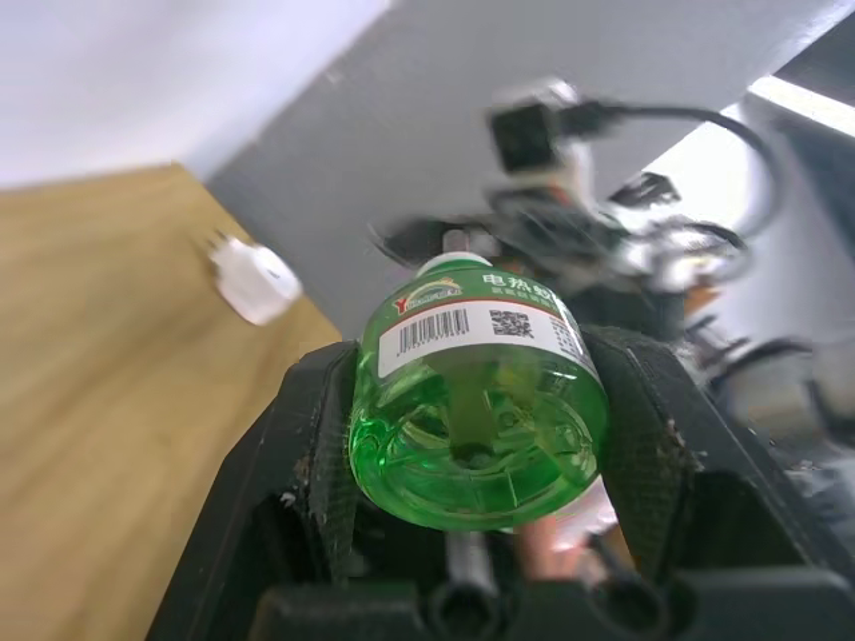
<question>How wide does the hand have to open to take the mosquito repellent heater? Tell me briefly.</question>
<answer>About 8.6 cm.</answer>
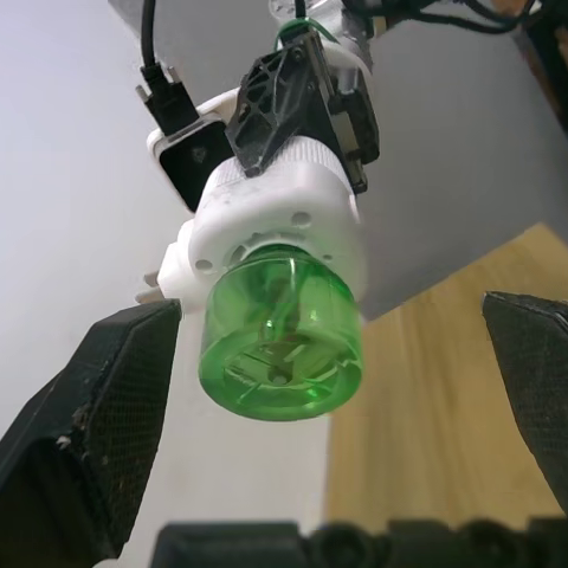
<question>How wide does the hand have to open to take the bottle? Tell me briefly.</question>
<answer>About 4.1 cm.</answer>
